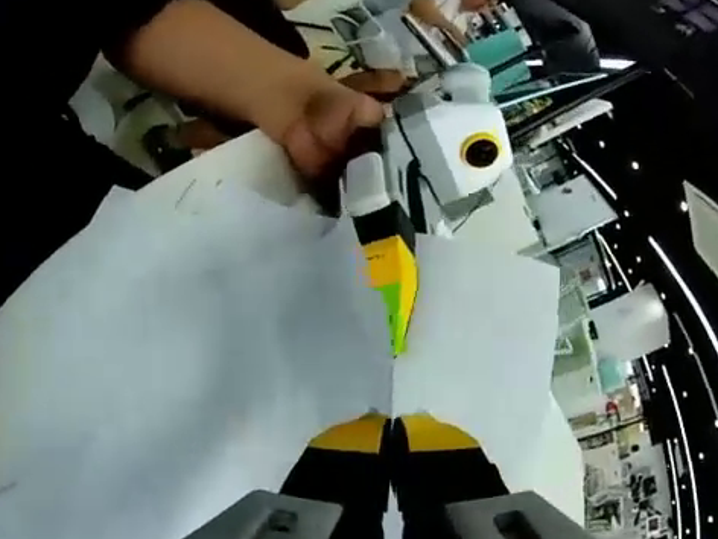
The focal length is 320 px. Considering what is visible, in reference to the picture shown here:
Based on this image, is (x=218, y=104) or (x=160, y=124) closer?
(x=218, y=104)

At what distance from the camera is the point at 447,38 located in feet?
3.879

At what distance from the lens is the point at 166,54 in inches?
7.72

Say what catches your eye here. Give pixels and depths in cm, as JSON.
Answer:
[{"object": "lifted papers", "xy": [183, 358], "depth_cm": 13.7}]

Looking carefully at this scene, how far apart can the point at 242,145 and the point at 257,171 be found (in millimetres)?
25

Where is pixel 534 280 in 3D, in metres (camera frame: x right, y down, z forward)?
(0.090, 0.006, 0.147)

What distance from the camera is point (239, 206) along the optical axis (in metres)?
0.200

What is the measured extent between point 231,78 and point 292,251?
158 mm

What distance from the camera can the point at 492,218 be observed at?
180.2cm

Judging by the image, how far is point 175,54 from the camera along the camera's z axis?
199mm

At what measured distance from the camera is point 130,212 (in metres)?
0.139

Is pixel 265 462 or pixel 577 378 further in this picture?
pixel 577 378

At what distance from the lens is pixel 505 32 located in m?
1.001

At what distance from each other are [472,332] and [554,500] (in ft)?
1.922

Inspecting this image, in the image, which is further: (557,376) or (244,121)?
(557,376)

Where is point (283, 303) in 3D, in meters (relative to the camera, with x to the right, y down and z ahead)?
(-0.048, 0.021, 0.198)

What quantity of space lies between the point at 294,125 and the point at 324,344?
16.6 centimetres

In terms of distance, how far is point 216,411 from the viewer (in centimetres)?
13.7
